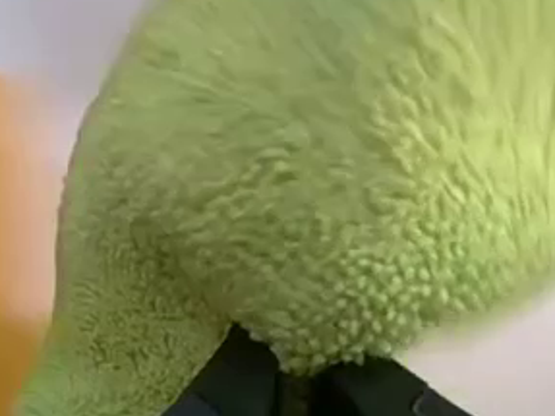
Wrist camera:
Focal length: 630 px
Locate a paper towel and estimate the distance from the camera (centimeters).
Not in this picture.
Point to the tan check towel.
Not visible.
Which of the lime green towel at [379, 169] and the point at [244, 395] is at the front, depth-wise?
The point at [244, 395].
